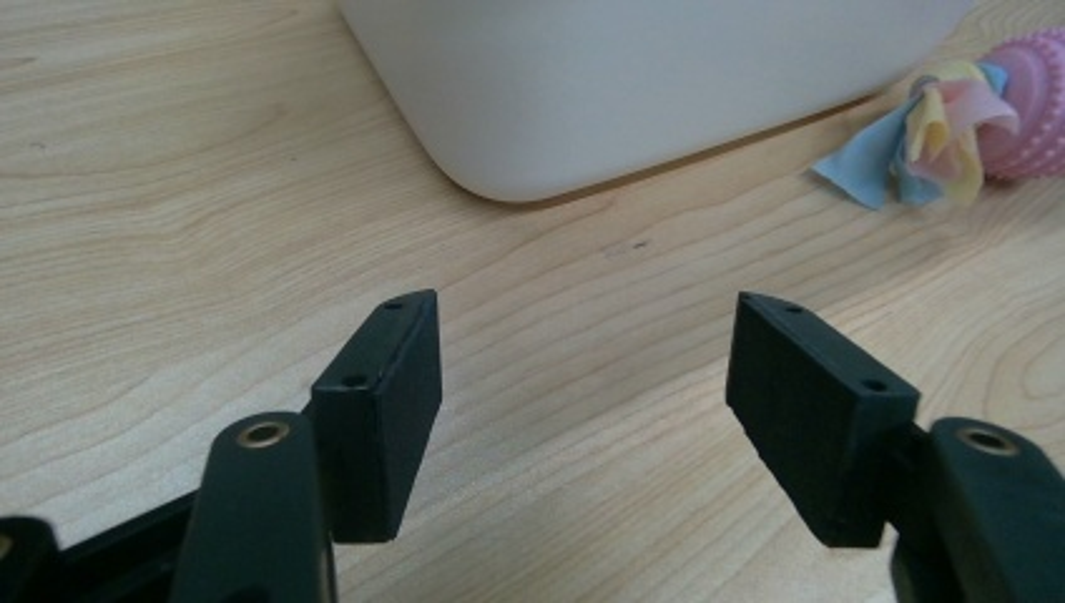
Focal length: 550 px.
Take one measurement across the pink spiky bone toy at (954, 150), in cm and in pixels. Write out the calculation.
True size ≈ 5.2 cm
Opposite edges: (931, 71), (969, 198)
Size in the image = √((969 - 931)² + (198 - 71)²) = 133 px
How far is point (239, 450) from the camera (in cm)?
6.3
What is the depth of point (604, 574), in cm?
13.5
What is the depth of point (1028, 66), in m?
0.20
